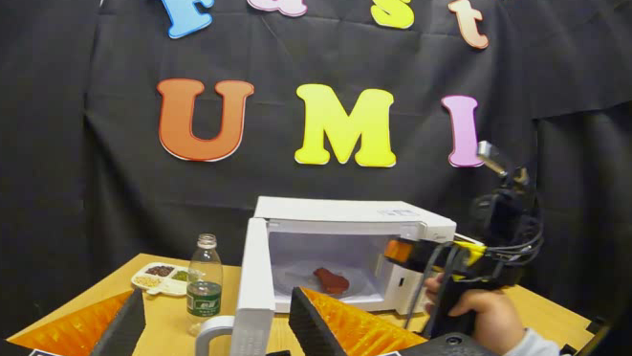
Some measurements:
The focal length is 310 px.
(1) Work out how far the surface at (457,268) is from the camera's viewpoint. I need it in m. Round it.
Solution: 0.27 metres
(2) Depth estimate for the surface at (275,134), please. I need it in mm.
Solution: 980 millimetres
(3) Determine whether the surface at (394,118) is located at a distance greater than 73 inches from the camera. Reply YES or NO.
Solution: NO
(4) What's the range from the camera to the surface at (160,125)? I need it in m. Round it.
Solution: 0.88 metres
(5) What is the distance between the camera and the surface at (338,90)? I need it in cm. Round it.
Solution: 103 centimetres
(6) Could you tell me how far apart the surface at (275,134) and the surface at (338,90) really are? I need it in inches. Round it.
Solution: 11 inches
